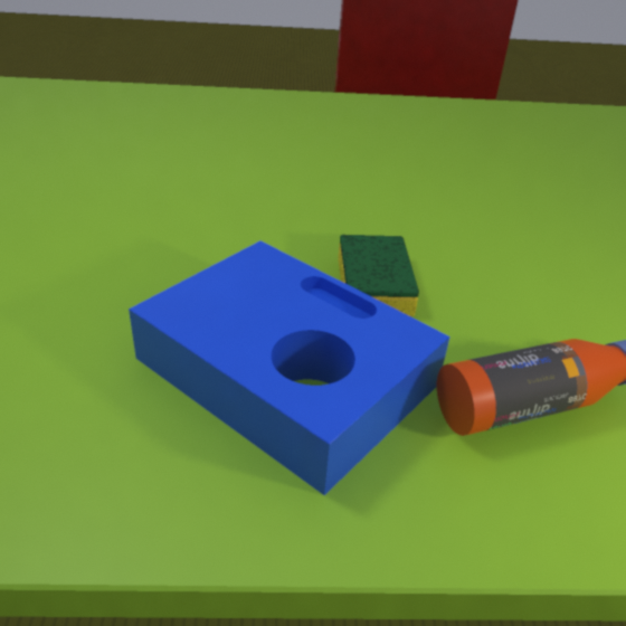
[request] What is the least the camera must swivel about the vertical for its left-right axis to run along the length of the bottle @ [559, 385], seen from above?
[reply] 19°
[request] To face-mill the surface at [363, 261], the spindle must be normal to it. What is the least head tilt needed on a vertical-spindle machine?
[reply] 0°
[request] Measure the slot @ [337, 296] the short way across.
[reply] 0.9 in
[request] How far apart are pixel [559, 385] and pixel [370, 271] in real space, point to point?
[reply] 6.9 in
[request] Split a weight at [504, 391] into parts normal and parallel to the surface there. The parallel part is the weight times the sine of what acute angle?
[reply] 45°
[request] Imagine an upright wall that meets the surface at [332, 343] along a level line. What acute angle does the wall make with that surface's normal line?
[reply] 90°
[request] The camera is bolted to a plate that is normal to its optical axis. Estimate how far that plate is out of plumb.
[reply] 37°
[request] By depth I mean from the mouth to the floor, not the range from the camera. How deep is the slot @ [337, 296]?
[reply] 0.4 in
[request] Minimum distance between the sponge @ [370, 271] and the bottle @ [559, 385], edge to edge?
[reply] 3.5 in
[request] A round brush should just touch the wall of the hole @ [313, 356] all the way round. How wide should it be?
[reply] 2.1 in
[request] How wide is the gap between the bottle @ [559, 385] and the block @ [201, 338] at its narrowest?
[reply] 0.2 in
